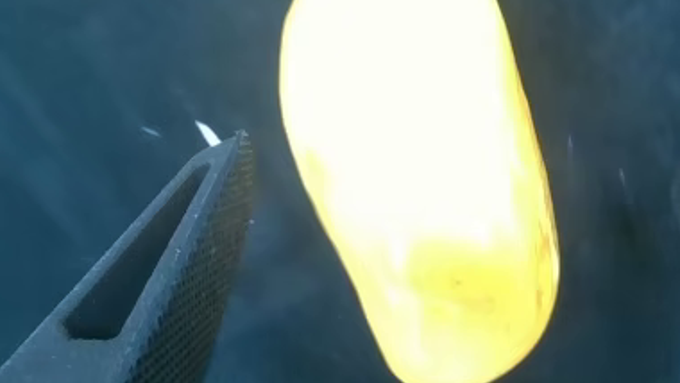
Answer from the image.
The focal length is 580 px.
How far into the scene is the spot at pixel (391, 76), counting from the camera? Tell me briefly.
The distance between the lens and the spot at pixel (391, 76) is 124 millimeters.
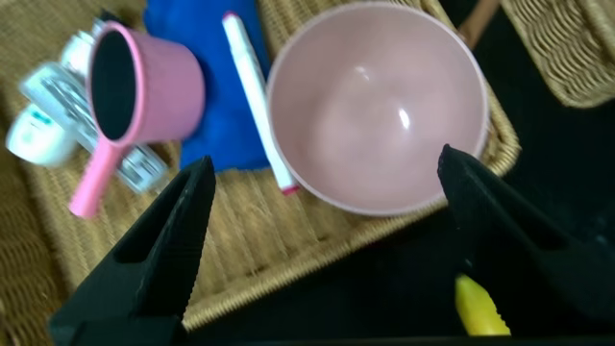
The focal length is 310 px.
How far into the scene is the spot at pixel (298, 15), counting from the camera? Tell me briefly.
The distance between the lens and the spot at pixel (298, 15) is 297 millimeters.
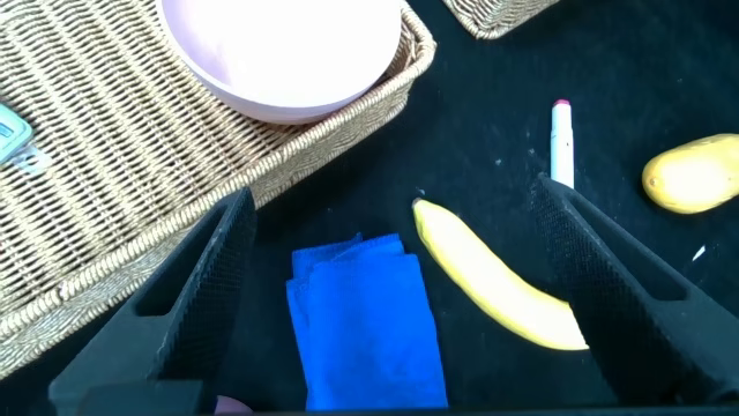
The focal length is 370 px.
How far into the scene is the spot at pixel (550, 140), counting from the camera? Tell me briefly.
The distance between the lens and the spot at pixel (550, 140) is 337 millimeters.
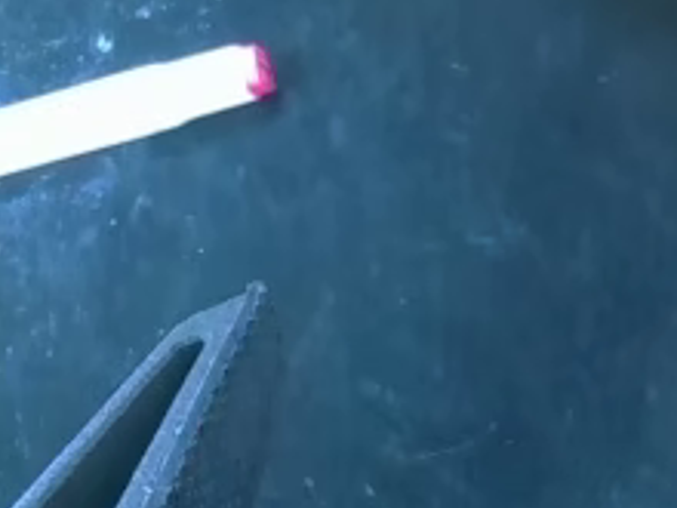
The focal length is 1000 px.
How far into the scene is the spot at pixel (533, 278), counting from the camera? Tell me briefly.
The distance between the lens and the spot at pixel (533, 278) is 264 millimeters.
